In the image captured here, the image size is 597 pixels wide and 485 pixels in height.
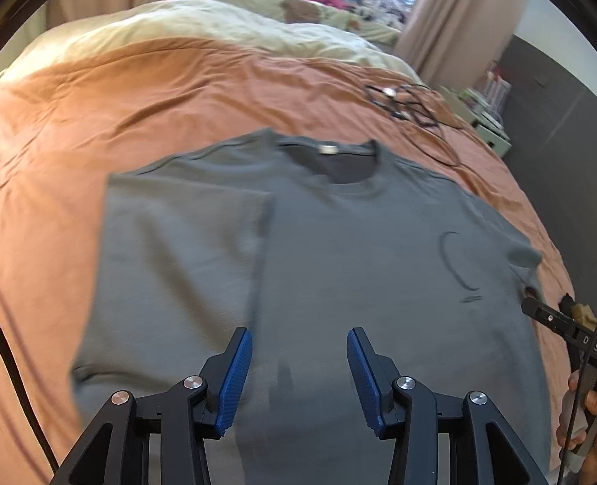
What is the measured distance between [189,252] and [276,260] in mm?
77

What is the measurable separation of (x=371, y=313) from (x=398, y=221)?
13.4 centimetres

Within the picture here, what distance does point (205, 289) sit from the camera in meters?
0.19

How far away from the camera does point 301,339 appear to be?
18.9cm

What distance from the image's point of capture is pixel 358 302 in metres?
0.22

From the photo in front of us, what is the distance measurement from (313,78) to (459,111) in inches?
41.57

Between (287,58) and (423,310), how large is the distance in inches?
25.09

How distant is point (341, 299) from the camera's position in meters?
0.22

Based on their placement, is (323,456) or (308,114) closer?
(323,456)

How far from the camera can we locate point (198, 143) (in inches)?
11.89

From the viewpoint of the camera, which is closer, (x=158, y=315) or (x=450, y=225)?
(x=158, y=315)

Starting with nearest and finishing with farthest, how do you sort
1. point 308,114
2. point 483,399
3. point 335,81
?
point 483,399, point 308,114, point 335,81

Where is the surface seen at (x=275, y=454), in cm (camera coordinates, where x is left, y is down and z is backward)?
(1.6, 14.6, -13.1)

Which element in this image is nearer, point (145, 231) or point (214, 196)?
point (145, 231)

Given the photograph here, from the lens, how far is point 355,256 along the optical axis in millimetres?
249

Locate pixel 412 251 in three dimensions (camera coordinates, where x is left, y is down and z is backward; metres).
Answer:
(-0.132, 0.008, -0.274)

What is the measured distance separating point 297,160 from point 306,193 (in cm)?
5.7

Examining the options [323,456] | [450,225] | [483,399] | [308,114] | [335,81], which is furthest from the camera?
[335,81]

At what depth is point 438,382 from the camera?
18.5 centimetres

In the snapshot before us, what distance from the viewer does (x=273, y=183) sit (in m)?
0.28

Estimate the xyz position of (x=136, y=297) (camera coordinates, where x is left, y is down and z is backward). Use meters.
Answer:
(0.129, 0.041, -0.168)

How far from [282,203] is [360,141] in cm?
21.5

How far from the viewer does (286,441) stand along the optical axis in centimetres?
13.8
